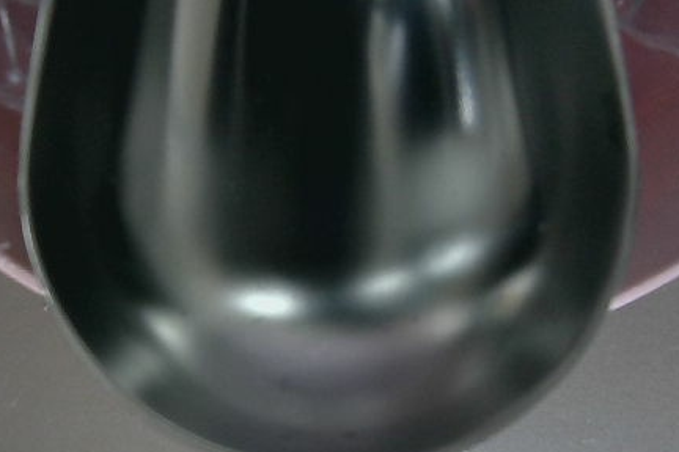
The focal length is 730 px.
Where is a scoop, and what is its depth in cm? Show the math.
Pixel: (329, 151)
Opposite edges: (54, 299), (607, 299)
Size in pixels = 607 - 54 = 553 px
True size ~ 8.9 cm
Depth = focal length * true size / size in pixels = 730 * 8.9 / 553 = 11.7 cm
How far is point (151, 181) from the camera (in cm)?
12.8
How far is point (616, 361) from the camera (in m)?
0.26
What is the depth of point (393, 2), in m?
0.13
